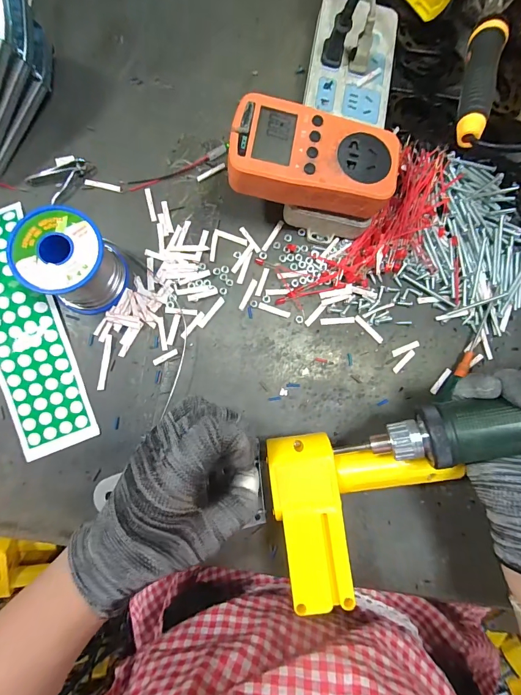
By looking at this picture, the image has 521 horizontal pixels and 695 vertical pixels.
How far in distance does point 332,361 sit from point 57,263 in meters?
0.231

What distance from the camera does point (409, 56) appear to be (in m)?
0.335

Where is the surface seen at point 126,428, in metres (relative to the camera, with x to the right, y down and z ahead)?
(-0.114, 0.069, 0.295)

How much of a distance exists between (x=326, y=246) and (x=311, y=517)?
0.743ft

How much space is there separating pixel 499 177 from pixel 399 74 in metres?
0.141

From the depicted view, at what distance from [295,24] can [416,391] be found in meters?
0.389

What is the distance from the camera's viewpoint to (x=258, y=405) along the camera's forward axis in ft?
0.984

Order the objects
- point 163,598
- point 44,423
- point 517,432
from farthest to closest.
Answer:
point 163,598 > point 44,423 > point 517,432

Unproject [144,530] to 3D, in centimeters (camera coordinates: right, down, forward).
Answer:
(-6.7, 10.5, 19.9)

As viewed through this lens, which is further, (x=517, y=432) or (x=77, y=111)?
(x=77, y=111)

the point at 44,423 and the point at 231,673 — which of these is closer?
the point at 231,673

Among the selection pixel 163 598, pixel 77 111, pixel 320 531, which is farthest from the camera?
pixel 163 598

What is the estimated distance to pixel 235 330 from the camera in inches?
12.23

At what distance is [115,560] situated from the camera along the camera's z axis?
20.9 cm

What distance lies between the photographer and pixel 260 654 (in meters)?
0.230

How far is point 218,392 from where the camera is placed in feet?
0.985

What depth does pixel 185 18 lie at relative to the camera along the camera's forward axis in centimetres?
35.1

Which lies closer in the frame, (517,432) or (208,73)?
(517,432)

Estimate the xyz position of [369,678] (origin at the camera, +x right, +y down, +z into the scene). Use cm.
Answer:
(6.4, 19.4, 20.2)

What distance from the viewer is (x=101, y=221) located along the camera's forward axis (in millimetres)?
318

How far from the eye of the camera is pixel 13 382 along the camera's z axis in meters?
0.290

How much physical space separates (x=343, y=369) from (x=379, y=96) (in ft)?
0.824

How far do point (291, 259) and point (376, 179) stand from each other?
0.095 meters
